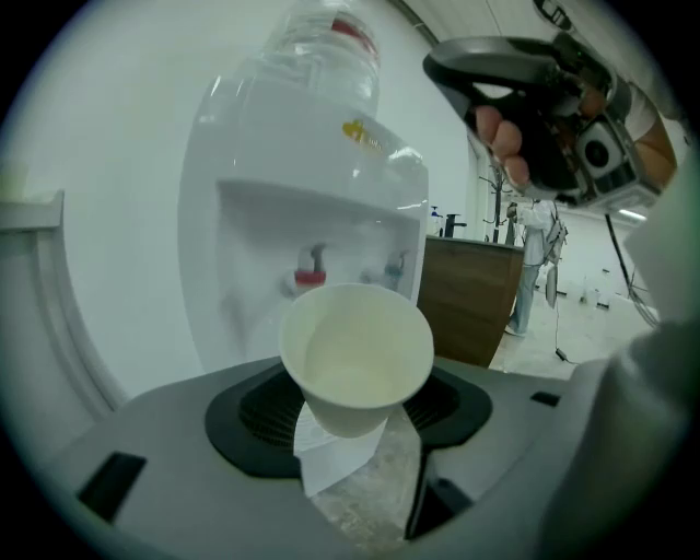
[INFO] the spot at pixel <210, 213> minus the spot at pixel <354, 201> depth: -7 cm.
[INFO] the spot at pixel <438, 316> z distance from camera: 73 cm.
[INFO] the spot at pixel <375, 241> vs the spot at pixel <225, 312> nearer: The spot at pixel <225, 312>.
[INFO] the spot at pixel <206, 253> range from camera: 9 cm.
